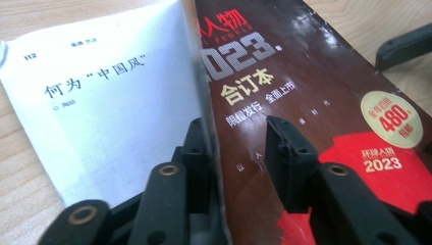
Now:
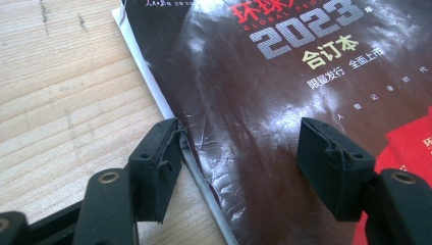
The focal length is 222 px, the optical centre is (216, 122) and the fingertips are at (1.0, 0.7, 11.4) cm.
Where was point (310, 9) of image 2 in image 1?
[228, 42]
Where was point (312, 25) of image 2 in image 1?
[230, 57]
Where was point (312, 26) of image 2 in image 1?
[230, 58]
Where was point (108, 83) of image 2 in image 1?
out of view
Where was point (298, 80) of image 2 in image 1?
[217, 116]
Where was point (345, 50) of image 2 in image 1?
[262, 84]
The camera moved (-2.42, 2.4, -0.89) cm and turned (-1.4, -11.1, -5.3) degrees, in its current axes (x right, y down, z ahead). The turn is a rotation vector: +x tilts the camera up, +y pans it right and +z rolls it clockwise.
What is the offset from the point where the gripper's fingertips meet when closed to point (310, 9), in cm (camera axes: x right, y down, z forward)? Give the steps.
Match in image 1: (228, 42)
Lens distortion: small
With the camera's turn undone = (228, 42) rotated by (1.4, 11.1, 5.3) degrees = (280, 37)
Shift in x = 280 − 310 = -30 px
Pixels from centre = 280 − 216 = 64 px
Depth = (focal length × move right − pixels from centre × move ahead) / shift = (222 × (-2.42) − 64 × (-0.89)) / (-30) = (-537.24 − (-56.96)) / (-30) = -480.28 / (-30) = 16.0 cm
Right of the camera = (x − centre x) × depth / focal length = (310 − 216) × 16.0 / 222 = 6.8 cm
Down from the camera = (y − centre y) × depth / focal length = (9 − 122) × 16.0 / 222 = -8.1 cm
Offset = (right, down, depth) − fingertips = (6.8, -8.1, 16.0) − (1.0, 0.7, 11.4) = (5.8, -8.8, 4.6) cm
Between the fingers? no
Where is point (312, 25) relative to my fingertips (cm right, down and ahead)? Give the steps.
Match in image 1: (230, 57)
Lens distortion: small
With the camera's turn undone = (230, 57) rotated by (1.4, 11.1, 5.3) degrees = (281, 52)
Shift in x = 281 − 312 = -31 px
Pixels from centre = 281 − 216 = 65 px
Depth = (focal length × move right − pixels from centre × move ahead) / shift = (222 × (-2.42) − 65 × (-0.89)) / (-31) = (-537.24 − (-57.85)) / (-31) = -479.39 / (-31) = 15.5 cm
Right of the camera ≈ 6.8 cm
Down from the camera ≈ -6.9 cm
Offset = (right, down, depth) − fingertips = (6.8, -6.9, 15.5) − (1.0, 0.7, 11.4) = (5.8, -7.6, 4.1) cm
Between the fingers? no
